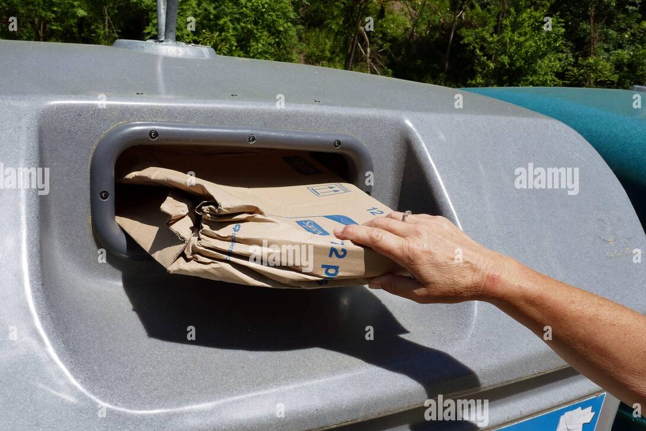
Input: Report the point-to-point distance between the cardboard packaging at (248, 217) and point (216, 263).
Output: 2.4 inches.
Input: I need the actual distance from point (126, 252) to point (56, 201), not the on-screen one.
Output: 4.0 inches.
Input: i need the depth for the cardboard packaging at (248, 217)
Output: 44.5 inches.
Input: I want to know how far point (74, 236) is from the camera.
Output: 46.7 inches.
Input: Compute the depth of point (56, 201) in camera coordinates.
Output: 45.7 inches.
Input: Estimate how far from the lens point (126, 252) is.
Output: 47.8 inches.
